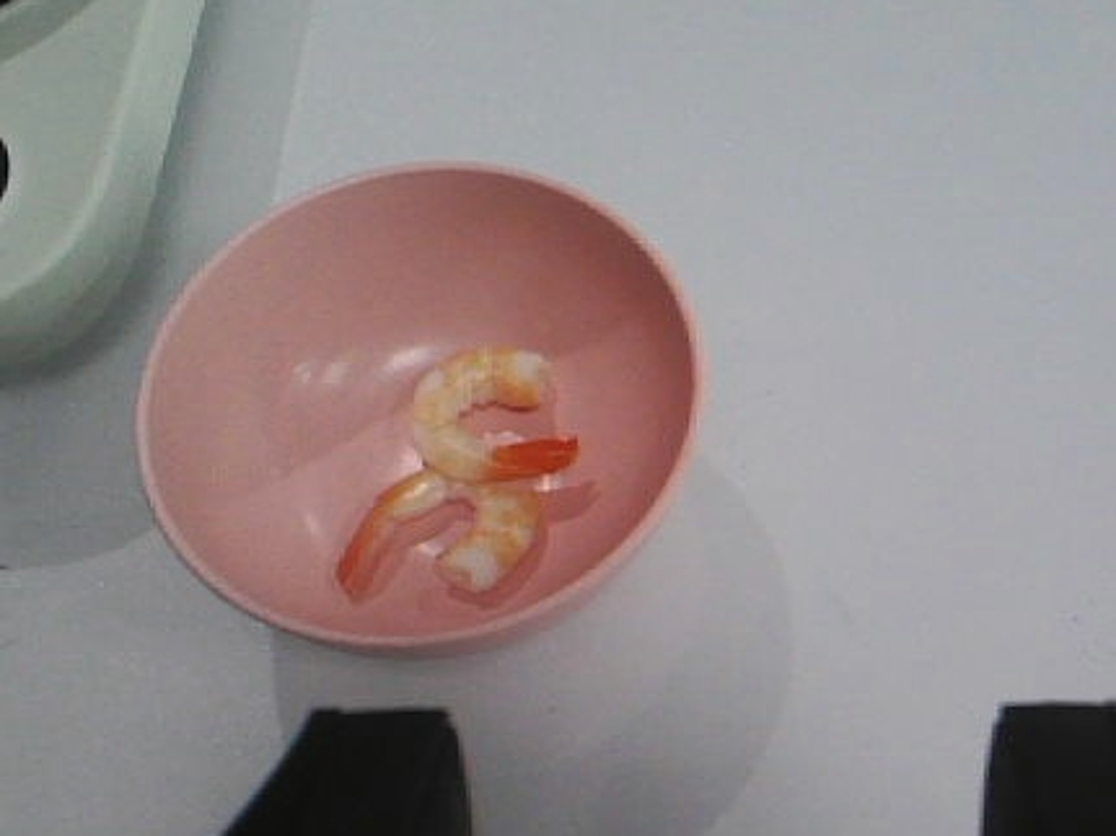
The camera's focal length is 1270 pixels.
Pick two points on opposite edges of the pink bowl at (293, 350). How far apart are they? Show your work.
Real span ≈ 13.2 cm
Edge pixels: (138, 410), (697, 410)
Span in pixels = 697 - 138 = 559 px
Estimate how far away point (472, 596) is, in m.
0.333
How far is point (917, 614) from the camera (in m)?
0.345
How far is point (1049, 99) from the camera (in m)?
0.432
